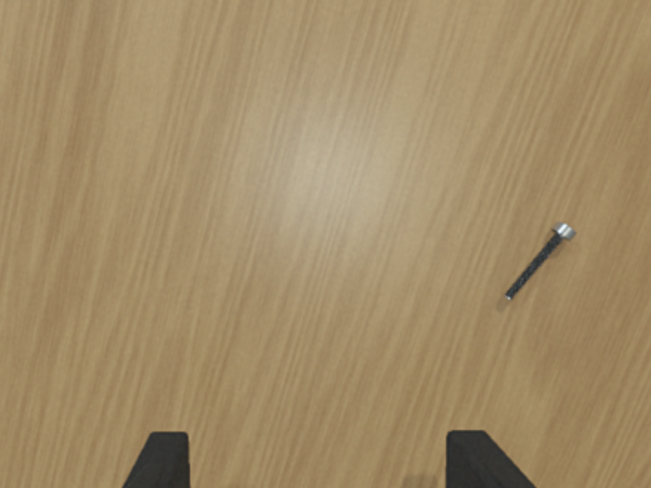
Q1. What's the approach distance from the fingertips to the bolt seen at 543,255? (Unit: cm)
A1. Around 1.4cm

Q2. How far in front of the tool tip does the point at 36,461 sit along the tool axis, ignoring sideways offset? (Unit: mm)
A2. Around 27mm

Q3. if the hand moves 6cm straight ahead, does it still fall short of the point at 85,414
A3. No

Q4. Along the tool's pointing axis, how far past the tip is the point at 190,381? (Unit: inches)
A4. Around 0.9in

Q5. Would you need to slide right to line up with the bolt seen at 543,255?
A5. Yes

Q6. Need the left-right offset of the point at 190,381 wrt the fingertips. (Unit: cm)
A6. Left 3.5cm

